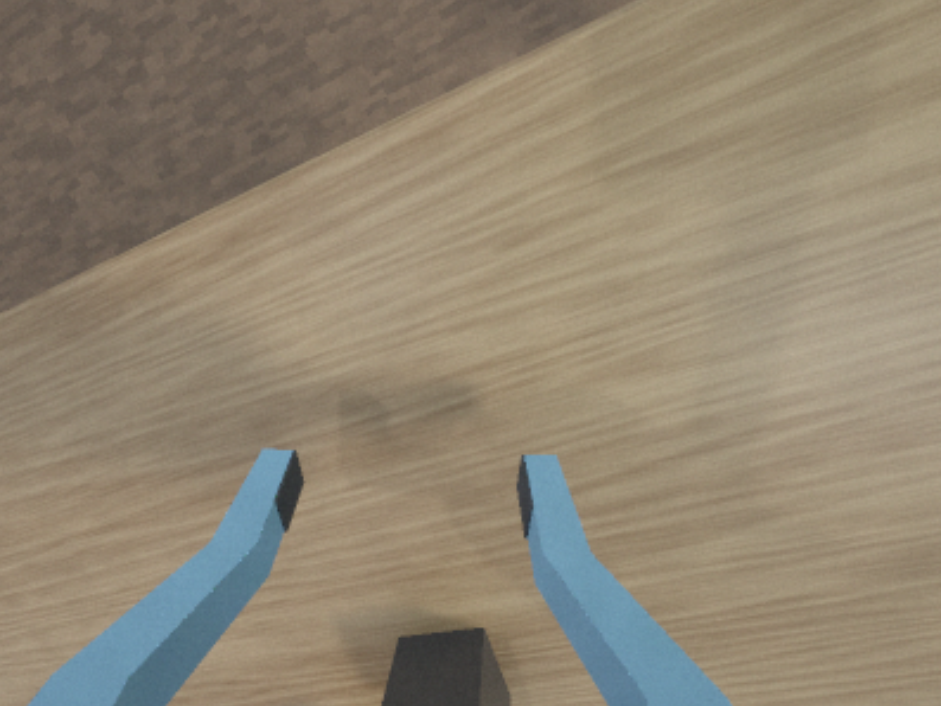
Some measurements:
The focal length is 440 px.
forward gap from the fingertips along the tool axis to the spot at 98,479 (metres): 0.038
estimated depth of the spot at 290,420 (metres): 0.163
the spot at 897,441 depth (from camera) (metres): 0.131
